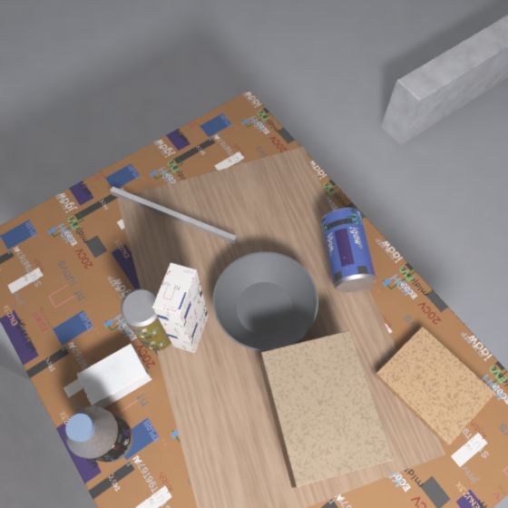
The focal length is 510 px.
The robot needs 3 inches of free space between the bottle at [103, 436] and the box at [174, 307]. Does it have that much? Yes
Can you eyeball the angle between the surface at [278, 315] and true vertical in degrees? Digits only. 90
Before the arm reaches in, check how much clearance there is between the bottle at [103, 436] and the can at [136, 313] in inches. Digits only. 4
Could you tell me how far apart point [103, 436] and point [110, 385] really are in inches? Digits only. 4
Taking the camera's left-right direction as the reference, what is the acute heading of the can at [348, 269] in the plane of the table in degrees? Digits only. 83
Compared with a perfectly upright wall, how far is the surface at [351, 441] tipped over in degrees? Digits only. 90
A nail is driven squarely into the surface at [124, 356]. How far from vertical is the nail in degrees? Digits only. 0
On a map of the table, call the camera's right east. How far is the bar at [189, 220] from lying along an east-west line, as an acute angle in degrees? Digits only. 24
